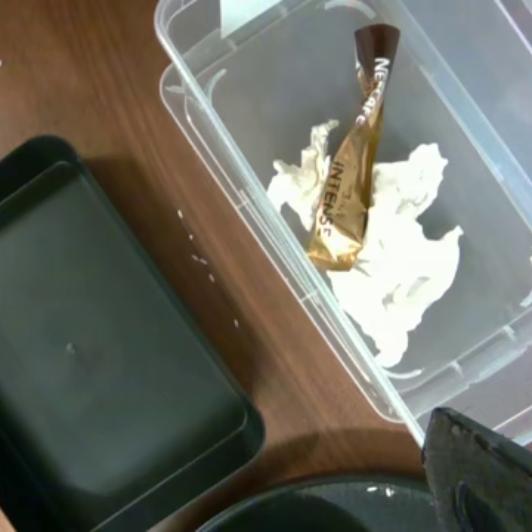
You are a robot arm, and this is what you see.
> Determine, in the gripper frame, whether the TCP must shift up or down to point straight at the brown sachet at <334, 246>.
down
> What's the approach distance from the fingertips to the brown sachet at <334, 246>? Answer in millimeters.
236 mm
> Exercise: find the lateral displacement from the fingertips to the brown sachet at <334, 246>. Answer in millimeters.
right: 96 mm
